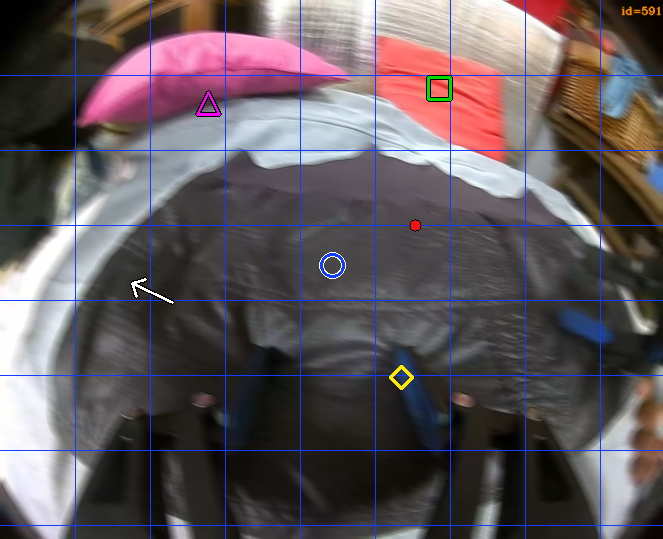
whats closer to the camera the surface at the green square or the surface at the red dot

The surface at the red dot.

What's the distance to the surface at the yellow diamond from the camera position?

0.101 m.

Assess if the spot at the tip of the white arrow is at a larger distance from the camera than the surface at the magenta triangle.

No.

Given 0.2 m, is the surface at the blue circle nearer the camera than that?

Yes.

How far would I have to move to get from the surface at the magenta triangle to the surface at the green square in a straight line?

0.573 m.

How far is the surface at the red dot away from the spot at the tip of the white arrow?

0.185 m.

